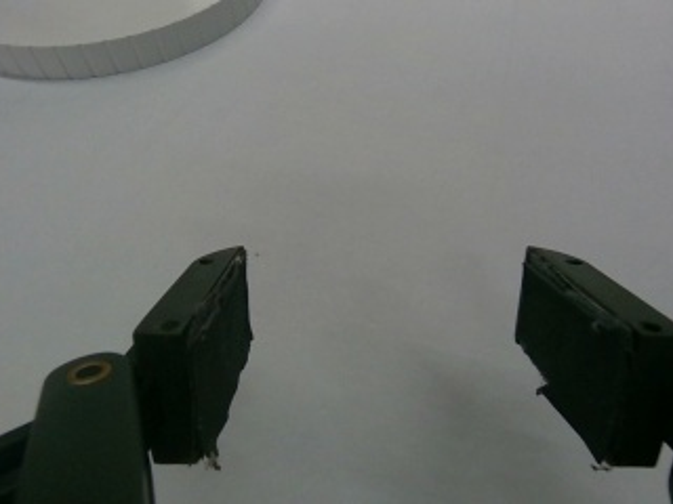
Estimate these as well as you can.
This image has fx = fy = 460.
Question: What's the distance to the surface at <486, 355> from the camera position? (Unit: inches) Number only.
Answer: 5.2

Question: Is the surface at <184, 129> more than 10 inches from where the picture was taken? (yes/no)
Answer: no

Question: The surface at <184, 129> to the surface at <547, 185>, how far? (Unit: inches) Number only.
Answer: 5.6

Question: What depth does the camera see the surface at <547, 185> at? (Unit: inches) Number only.
Answer: 6.6

Question: What distance is the surface at <148, 145> from the camera at? (Unit: inches) Number only.
Answer: 7.1

Question: Tell me the distance from the viewpoint to the surface at <70, 148>. (Unit: inches) Number only.
Answer: 7.1

